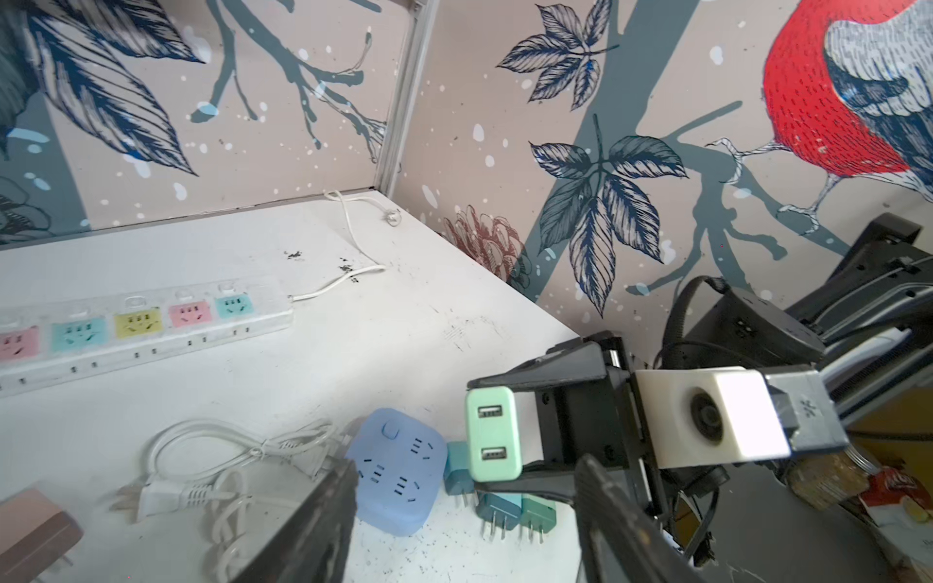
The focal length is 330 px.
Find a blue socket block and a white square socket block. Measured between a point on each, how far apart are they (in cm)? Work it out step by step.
Blue socket block: pixel (396, 450), depth ≈ 34.3 cm
White square socket block: pixel (89, 326), depth ≈ 32.2 cm
Difference in the image plane ≈ 32.3 cm
Depth difference = 34.3 - 32.2 = 2.1 cm
Distance = √(difference in the image plane² + depth difference²) = √(32.3² + 2.1²) = 32.4 cm
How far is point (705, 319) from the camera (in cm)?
23.5
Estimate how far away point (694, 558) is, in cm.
40.8
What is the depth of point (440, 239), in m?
0.784
